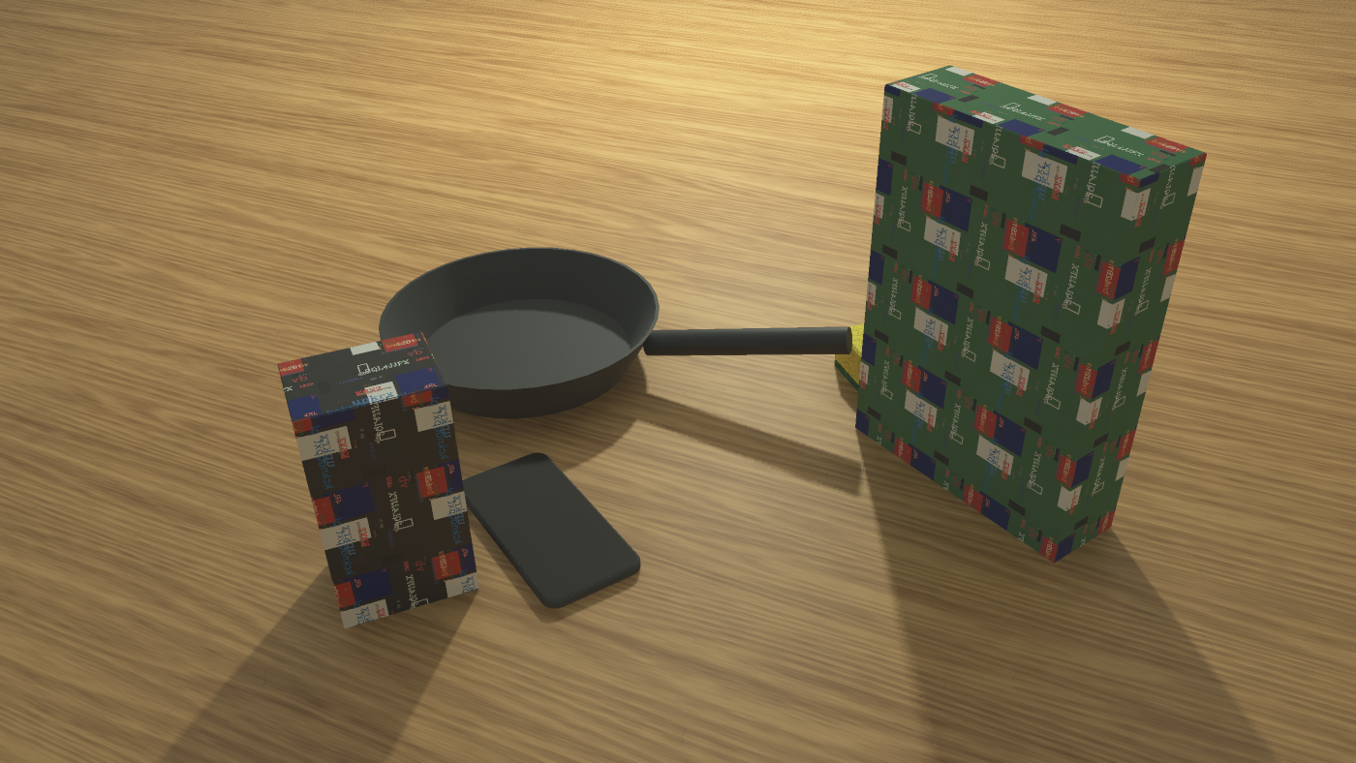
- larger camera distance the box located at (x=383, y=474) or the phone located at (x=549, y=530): the phone
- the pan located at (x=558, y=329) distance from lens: 103.6 cm
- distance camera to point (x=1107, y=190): 63.9 cm
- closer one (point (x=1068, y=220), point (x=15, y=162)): point (x=1068, y=220)
